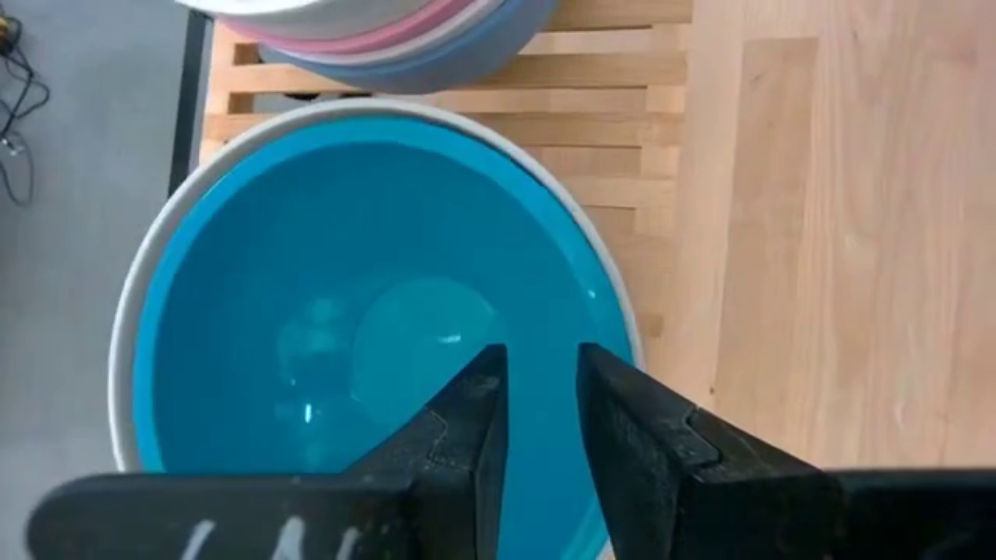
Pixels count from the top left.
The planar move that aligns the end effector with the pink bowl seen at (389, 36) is 4 cm to the left and 7 cm up.
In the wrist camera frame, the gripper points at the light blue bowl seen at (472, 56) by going up.
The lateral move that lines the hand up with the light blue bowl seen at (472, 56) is 2 cm to the left.
